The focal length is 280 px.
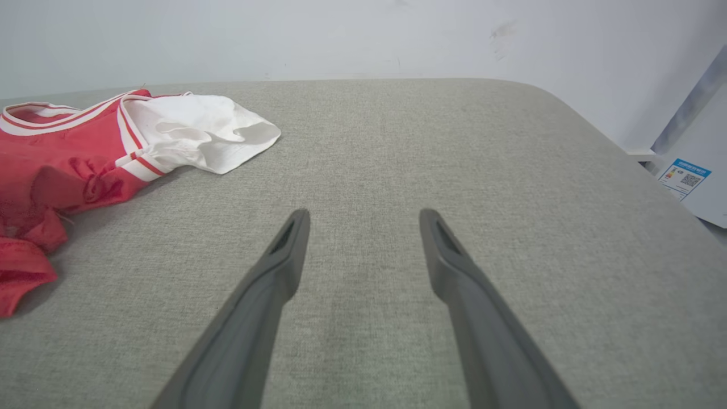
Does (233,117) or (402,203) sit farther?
(233,117)

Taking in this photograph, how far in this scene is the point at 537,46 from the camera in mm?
536

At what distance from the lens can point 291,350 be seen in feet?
0.430

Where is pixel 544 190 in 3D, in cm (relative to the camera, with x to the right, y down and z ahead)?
(13.8, -0.9, 20.8)

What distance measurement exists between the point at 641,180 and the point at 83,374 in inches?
15.61

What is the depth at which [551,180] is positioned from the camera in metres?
0.216

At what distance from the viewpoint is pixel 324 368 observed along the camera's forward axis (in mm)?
126

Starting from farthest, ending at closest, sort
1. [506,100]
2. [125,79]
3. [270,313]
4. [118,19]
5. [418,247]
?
[125,79]
[118,19]
[506,100]
[418,247]
[270,313]

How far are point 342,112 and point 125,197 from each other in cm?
20.0

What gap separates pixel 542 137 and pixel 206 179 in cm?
30.2

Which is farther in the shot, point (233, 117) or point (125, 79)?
point (125, 79)

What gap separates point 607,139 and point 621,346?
240 millimetres

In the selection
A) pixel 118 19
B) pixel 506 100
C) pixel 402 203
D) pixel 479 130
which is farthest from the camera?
pixel 118 19

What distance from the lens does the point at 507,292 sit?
0.152m

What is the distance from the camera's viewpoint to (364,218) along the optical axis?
185 mm

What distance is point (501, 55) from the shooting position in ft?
1.789

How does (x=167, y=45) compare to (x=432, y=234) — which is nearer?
(x=432, y=234)

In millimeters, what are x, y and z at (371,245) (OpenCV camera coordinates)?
(6, 27, 171)

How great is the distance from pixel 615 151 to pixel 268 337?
0.338 m

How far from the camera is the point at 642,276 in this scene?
0.160m

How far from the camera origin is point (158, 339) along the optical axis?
0.133 meters

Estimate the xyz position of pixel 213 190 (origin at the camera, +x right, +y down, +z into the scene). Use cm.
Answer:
(-11.0, -0.8, 20.3)

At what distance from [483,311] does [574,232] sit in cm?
15.8
